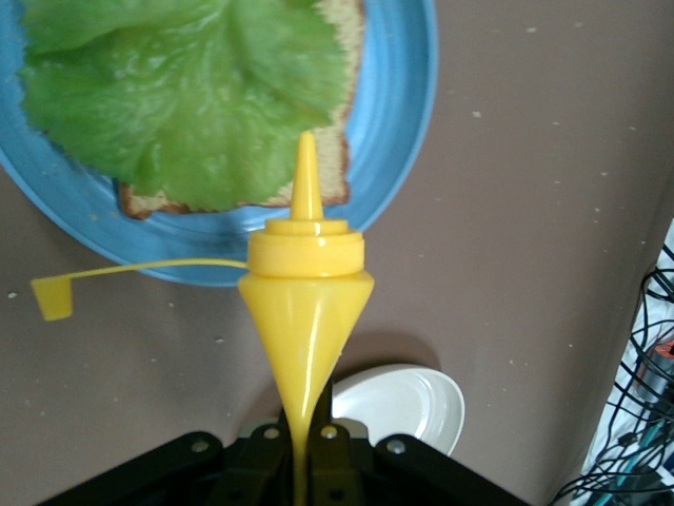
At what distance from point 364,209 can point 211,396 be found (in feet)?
0.541

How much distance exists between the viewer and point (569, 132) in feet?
1.047

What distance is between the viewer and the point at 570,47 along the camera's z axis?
11.19 inches

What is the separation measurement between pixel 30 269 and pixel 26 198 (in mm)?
36

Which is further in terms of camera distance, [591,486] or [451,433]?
[591,486]

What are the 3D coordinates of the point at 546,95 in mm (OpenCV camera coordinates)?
(150, -116, 293)

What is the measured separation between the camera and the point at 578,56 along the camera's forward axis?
0.953 feet

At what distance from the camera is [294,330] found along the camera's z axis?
0.394 feet

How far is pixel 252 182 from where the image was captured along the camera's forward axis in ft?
0.650

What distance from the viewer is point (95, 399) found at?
240 millimetres

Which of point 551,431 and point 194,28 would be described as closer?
point 194,28

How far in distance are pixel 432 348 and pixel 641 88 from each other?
278 millimetres

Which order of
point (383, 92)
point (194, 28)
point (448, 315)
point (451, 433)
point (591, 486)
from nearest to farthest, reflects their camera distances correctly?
point (194, 28)
point (383, 92)
point (448, 315)
point (451, 433)
point (591, 486)

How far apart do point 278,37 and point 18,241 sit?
0.504ft

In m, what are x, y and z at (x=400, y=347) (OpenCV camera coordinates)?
(0.050, 0.076, 0.337)

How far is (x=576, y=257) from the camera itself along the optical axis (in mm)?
398

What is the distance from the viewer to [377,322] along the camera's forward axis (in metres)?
0.313

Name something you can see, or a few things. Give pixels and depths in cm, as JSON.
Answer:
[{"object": "blue plate", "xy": [405, 95], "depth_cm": 22.3}, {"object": "beige plate", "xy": [405, 406], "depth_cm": 36.2}, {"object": "brown table", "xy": [548, 211], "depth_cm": 34.9}, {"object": "yellow squeeze bottle", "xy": [303, 306], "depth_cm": 11.9}, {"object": "green lettuce leaf", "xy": [178, 90], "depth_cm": 16.2}]
